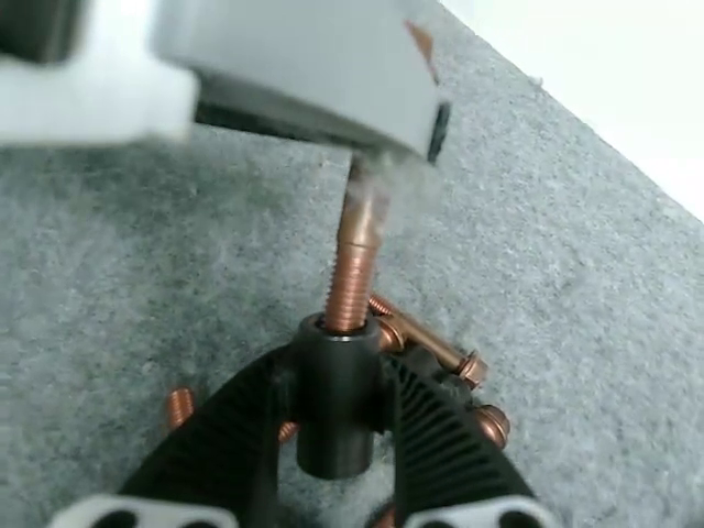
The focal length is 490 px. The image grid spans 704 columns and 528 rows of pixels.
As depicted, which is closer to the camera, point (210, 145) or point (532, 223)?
point (210, 145)

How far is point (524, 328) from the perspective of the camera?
0.870ft

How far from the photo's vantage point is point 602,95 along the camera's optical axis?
0.433m

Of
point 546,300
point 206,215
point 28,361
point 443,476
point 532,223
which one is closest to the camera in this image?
point 443,476

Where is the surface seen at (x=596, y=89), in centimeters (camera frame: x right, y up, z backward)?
(20.1, 15.3, -43.5)

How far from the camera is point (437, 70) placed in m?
0.411

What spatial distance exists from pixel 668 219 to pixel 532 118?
0.134 meters

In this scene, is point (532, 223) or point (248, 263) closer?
point (248, 263)

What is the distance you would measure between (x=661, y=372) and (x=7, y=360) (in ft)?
1.032

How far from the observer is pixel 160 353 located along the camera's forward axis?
0.190 meters

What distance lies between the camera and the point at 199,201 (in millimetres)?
240

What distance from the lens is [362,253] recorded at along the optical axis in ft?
0.358

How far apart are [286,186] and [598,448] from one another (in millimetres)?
203

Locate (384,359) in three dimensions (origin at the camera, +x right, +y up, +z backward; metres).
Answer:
(0.004, -0.023, -0.120)

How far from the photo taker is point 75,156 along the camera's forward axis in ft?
0.759

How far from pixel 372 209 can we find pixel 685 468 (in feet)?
0.788

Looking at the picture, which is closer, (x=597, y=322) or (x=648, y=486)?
(x=648, y=486)

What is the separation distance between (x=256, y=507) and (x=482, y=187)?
0.286 m

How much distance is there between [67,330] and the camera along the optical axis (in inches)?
7.23

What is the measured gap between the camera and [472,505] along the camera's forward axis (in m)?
0.077

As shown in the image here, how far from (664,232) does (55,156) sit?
0.402 meters

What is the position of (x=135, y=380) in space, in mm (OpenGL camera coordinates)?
(-84, -42, -182)

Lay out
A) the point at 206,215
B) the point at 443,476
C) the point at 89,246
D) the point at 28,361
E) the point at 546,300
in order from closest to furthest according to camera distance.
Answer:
the point at 443,476
the point at 28,361
the point at 89,246
the point at 206,215
the point at 546,300
